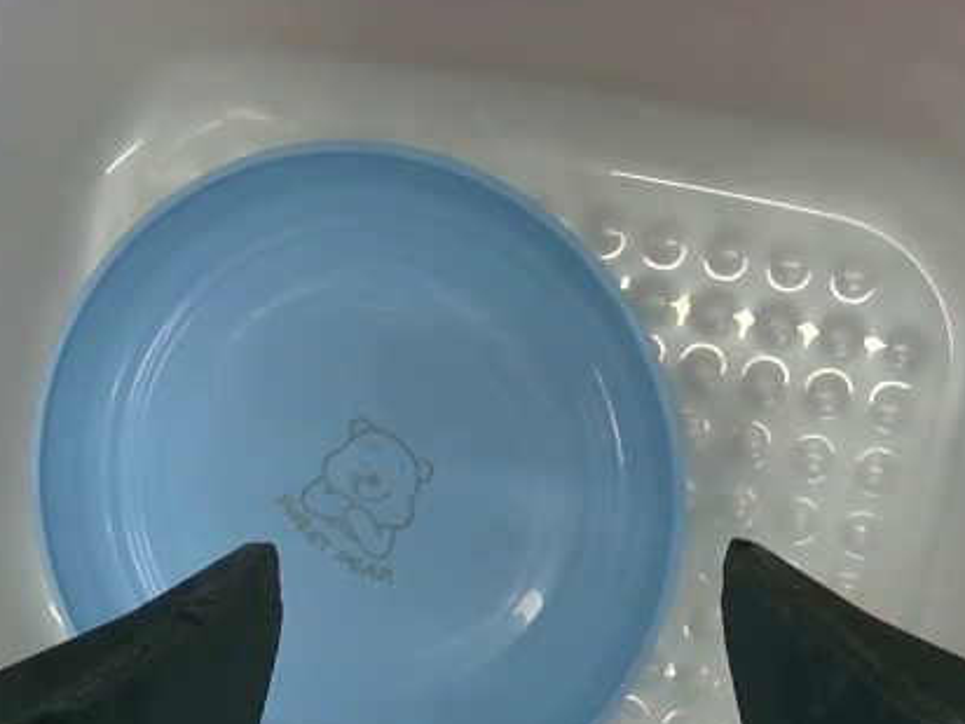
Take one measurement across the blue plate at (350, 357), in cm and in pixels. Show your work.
Actual size ≈ 19.5 cm
Opposite edges: (123, 242), (613, 707)
Apparent size = sqrt((613 - 123)^2 + (707 - 242)^2) = 676 px
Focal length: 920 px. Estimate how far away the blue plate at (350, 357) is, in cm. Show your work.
Distance = focal length * actual size / apparent size = 920 * 19.5 / 676 = 26.5 cm
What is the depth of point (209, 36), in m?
0.288
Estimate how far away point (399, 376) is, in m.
0.281
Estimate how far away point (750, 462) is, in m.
0.268
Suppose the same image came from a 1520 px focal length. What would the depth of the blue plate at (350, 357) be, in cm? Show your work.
Distance = focal length * actual size / apparent size = 1520 * 19.5 / 676 = 43.8 cm
